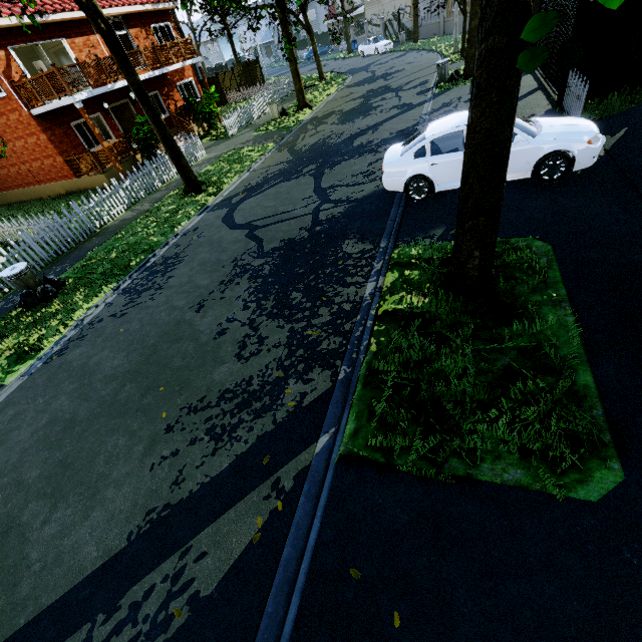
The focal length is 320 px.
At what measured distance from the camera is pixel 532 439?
3.44 m

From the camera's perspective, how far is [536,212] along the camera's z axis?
6.40m

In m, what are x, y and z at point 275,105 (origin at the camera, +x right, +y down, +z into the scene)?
(-2.78, -13.09, 19.53)

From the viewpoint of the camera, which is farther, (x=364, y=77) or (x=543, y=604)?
(x=364, y=77)

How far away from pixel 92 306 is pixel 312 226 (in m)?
5.96

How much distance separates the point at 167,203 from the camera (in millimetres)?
12758

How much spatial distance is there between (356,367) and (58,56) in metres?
26.4

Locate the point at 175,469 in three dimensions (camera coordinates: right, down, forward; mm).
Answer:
(-1952, 1992, 4293)

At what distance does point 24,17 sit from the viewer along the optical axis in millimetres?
13664

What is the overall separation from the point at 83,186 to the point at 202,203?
940 cm

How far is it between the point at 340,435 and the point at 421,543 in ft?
4.68

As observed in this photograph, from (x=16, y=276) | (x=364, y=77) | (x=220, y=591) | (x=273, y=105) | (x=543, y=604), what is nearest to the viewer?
(x=543, y=604)

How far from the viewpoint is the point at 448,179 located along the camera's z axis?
24.8 ft

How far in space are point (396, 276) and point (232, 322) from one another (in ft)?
10.9

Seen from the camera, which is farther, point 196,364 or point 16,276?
point 16,276

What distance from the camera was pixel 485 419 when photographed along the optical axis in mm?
3738

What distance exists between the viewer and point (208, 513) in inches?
149

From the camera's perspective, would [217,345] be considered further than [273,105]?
No

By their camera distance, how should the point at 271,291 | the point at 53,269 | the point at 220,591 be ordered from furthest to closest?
the point at 53,269, the point at 271,291, the point at 220,591

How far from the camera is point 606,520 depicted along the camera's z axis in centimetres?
282

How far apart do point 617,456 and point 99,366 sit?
792 centimetres

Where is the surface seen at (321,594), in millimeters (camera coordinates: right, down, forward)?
(5, 2560, 3006)

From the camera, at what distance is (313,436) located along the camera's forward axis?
13.8ft
